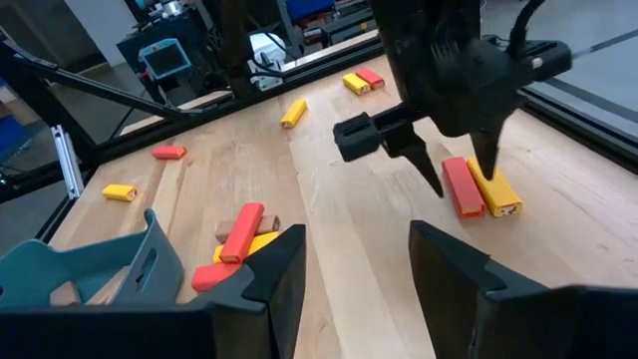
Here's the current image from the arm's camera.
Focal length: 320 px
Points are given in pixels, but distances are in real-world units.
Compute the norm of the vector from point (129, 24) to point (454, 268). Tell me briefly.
Point (129, 24) and point (454, 268) sit about 573.0 cm from each other.

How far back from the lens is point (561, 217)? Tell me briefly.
Point (561, 217) is at a depth of 27.6 cm.

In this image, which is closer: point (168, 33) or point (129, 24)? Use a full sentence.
Measured from the camera, the closer of point (168, 33) and point (129, 24) is point (168, 33).

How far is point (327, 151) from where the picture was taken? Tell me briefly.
In camera coordinates, point (327, 151) has a depth of 46.6 cm.

